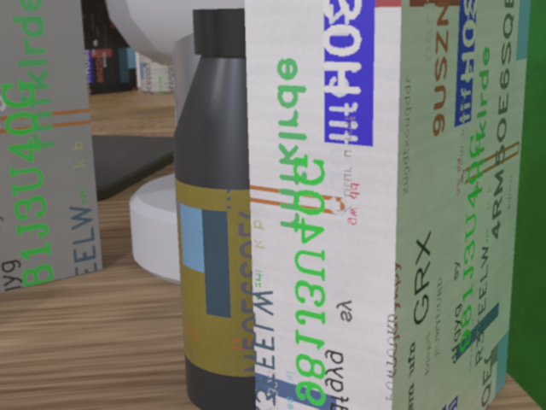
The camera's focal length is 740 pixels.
In this picture, how far from the camera is pixel <306, 93>? (Unit: cm) Leave out the unit.
16.1

Find the depth of pixel <317, 38>. (Unit: cm) Leave out the unit.
15.7

From pixel <20, 114>, how far is pixel <317, 38>? (Unit: cm) Leave out the unit.
21.1

What's the distance to pixel <241, 7> from the camera position? (Unit: cm) Leave out the unit.
30.6

Compute the norm of the vector from pixel <306, 93> to pixel <386, 371>. (Unit: cm) Leave out the unit.
6.4

Depth of pixel <386, 371> from the viewer? (Unit: cm) Leave out the unit.
16.6

